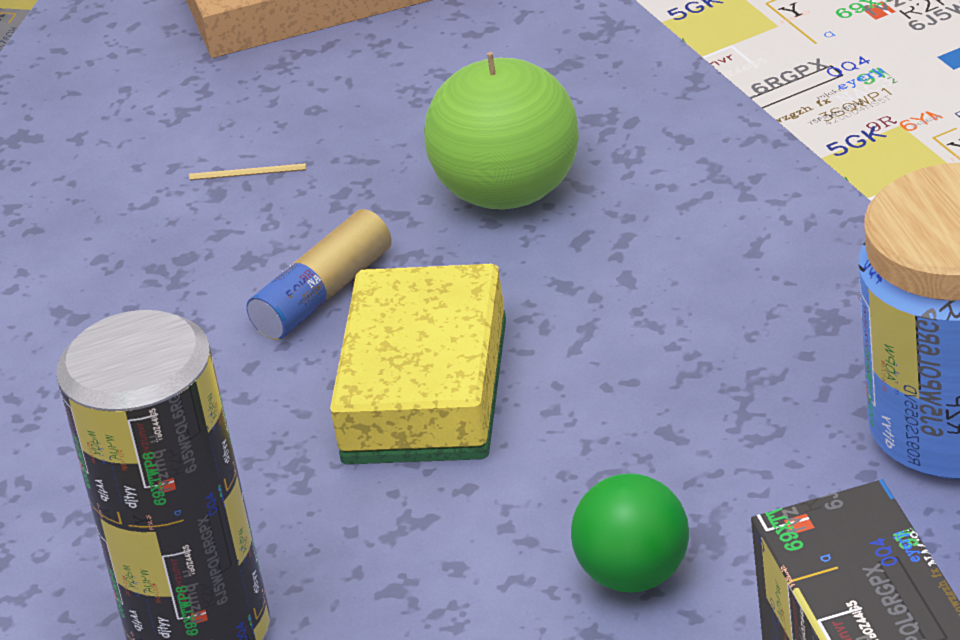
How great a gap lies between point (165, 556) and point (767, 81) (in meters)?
0.427

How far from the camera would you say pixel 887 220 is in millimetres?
1114

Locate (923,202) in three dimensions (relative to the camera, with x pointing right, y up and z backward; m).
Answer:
(0.161, 0.043, -1.120)

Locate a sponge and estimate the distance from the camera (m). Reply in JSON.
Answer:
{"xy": [420, 365], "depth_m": 1.197}

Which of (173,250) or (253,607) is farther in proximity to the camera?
(173,250)

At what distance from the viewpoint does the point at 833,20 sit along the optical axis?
1408 mm

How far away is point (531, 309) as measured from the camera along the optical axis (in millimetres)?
1265

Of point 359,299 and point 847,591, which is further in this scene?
point 359,299

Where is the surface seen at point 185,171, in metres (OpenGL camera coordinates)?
(-0.131, 0.066, -1.376)

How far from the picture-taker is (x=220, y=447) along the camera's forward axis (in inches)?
41.98

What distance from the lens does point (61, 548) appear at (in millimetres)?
1182

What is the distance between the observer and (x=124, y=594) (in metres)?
1.096

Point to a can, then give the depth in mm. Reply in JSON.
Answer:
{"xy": [163, 479], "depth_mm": 1054}

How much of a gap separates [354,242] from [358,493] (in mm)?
140

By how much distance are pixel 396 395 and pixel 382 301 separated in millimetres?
61

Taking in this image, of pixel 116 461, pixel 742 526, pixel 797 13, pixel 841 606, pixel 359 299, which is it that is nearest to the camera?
pixel 841 606

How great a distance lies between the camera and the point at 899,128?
1334mm

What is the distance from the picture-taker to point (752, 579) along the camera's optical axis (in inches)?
44.11

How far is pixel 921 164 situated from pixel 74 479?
1.255 ft
